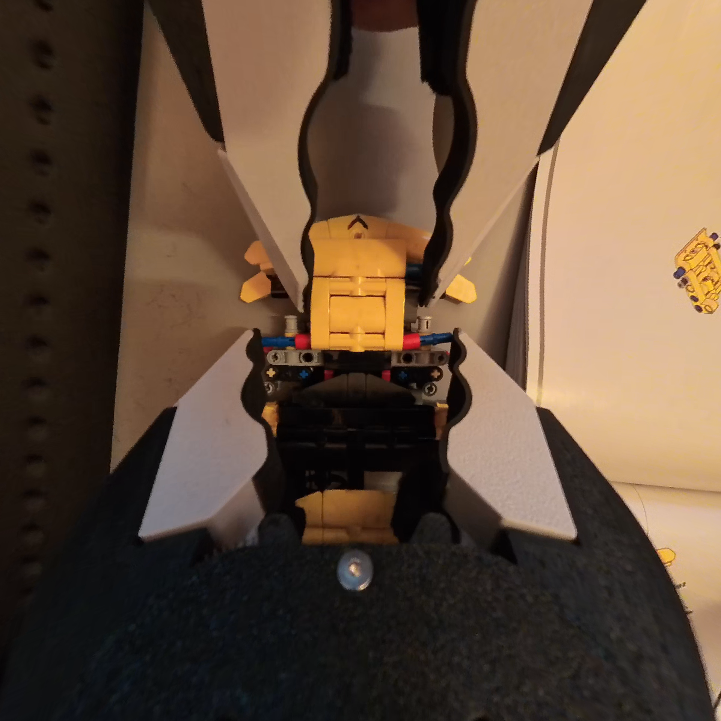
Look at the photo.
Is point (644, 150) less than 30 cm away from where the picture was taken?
Yes.
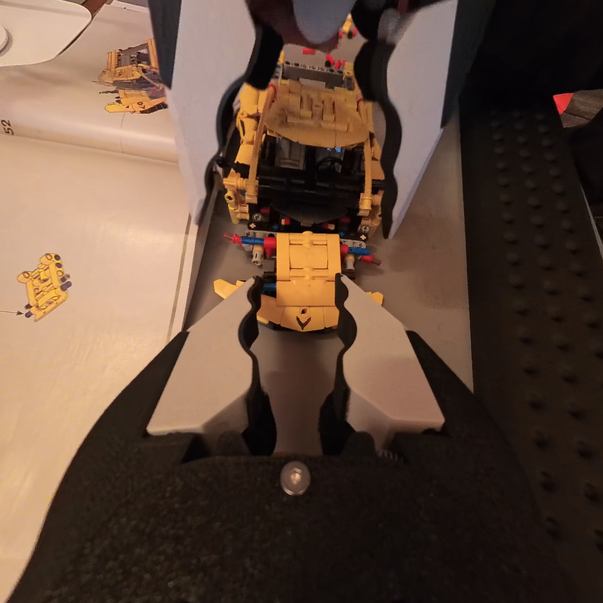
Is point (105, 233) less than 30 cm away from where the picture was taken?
Yes.
